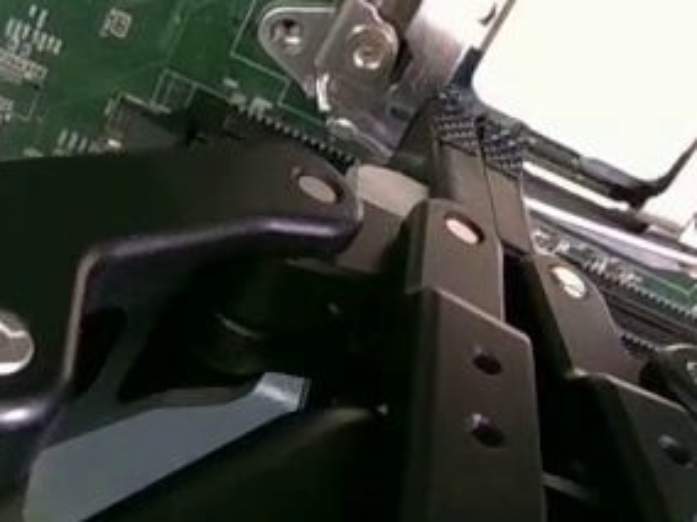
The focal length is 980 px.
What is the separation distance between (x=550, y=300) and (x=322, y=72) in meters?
0.062

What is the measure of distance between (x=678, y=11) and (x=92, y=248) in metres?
0.102

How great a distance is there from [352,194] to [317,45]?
0.051 meters

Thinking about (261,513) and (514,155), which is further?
(514,155)

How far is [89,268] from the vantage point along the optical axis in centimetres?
8.5

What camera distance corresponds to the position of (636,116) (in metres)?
0.156

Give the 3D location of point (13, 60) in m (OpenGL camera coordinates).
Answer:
(-0.056, 0.034, -0.163)

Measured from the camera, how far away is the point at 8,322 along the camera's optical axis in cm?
7.5

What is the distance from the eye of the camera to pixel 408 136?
6.18 inches

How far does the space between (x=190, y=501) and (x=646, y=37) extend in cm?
10.9

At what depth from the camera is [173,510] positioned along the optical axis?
0.072 metres

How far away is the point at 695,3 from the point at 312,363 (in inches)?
3.30

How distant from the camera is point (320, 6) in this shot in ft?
0.510

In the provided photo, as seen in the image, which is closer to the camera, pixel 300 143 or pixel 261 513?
pixel 261 513

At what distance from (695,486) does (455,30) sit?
0.279ft

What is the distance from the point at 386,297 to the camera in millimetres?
110

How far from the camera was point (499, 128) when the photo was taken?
0.159m

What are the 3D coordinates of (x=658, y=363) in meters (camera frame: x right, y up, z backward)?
(0.038, -0.012, -0.117)

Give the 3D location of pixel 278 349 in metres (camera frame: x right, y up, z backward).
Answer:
(-0.008, -0.010, -0.110)

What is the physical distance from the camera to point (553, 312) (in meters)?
0.115
